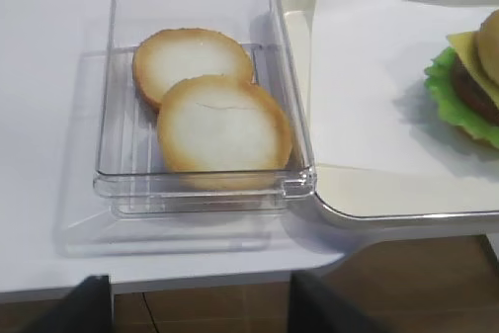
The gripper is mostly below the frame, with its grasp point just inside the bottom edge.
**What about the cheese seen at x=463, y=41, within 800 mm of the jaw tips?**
yes

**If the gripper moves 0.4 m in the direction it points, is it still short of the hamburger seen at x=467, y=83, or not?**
no

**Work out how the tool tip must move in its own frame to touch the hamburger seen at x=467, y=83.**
In the gripper frame, the offset from the fingertips to the hamburger seen at x=467, y=83 is 0.195 m right, 0.030 m up and 0.253 m forward.

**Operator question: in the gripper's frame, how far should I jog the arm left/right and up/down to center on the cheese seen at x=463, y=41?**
In the gripper's frame, pointing the fingers straight at the cheese seen at x=463, y=41 calls for a shift of 0.192 m right and 0.058 m up.

